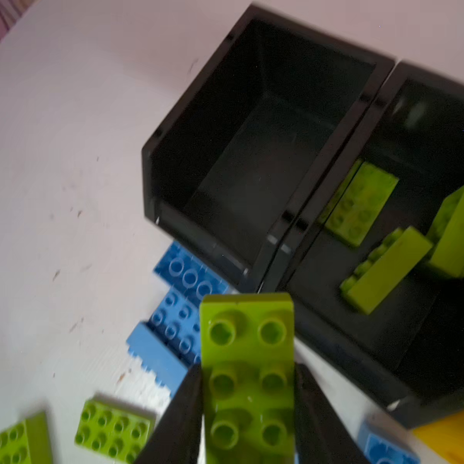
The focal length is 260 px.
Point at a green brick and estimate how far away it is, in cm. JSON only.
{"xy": [248, 337], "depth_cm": 8.5}
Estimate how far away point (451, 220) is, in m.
0.181
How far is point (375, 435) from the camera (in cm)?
17.0
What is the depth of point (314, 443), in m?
0.066
